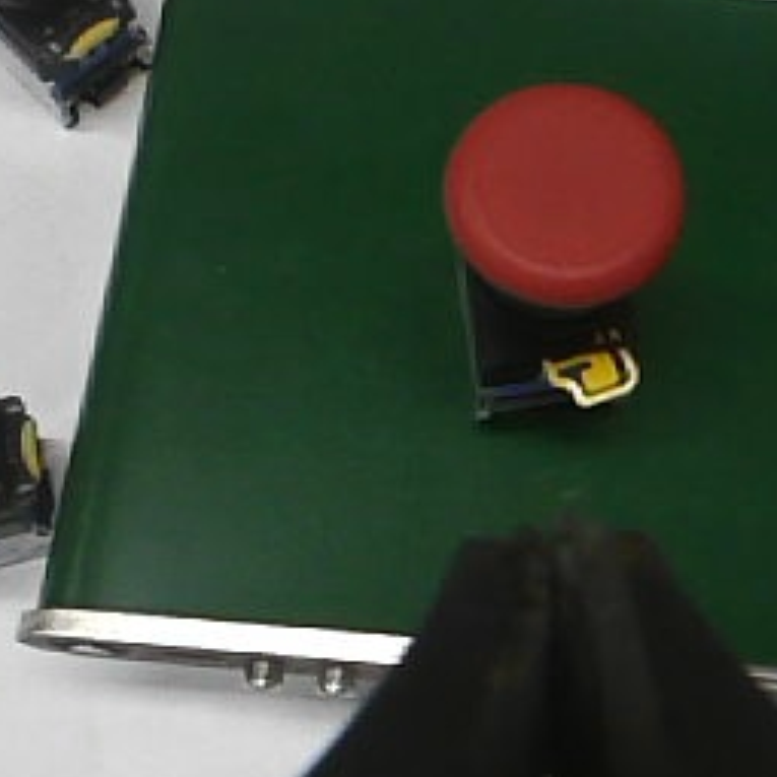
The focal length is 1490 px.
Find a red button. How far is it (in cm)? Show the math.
Position in the image: (565, 178)
Endpoints: (446, 198), (684, 198)
Apparent size = 684 − 446 = 238 px
True size ≈ 3.9 cm
Distance = focal length × true size / apparent size = 1490 × 3.9 / 238 = 24.4 cm
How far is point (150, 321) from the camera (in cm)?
30.0
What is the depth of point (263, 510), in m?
0.287
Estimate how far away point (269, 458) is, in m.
0.291
